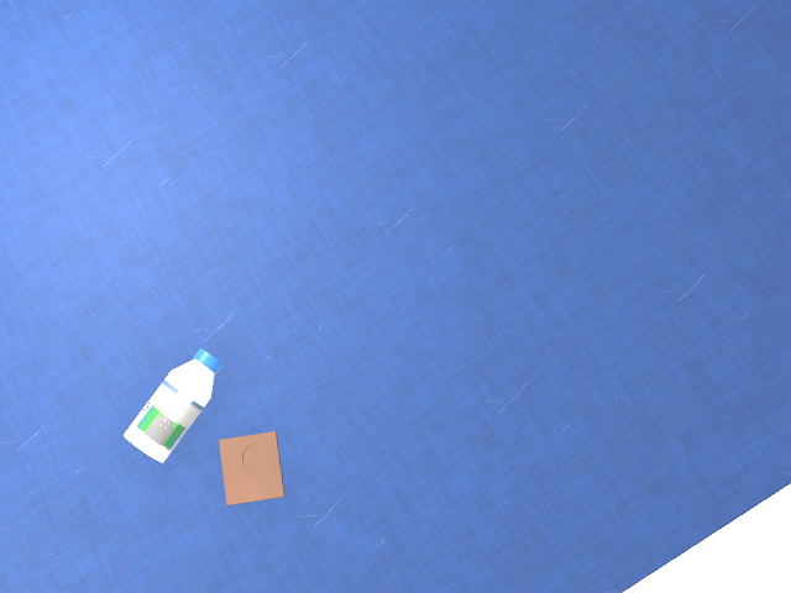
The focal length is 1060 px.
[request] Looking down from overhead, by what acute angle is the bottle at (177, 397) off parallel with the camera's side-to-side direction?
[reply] 55°
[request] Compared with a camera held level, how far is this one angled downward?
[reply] 79°
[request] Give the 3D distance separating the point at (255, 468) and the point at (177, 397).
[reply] 11.5 centimeters
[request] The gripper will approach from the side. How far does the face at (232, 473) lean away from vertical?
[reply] 90°
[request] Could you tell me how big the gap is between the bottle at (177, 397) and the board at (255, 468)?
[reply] 3.3 centimeters
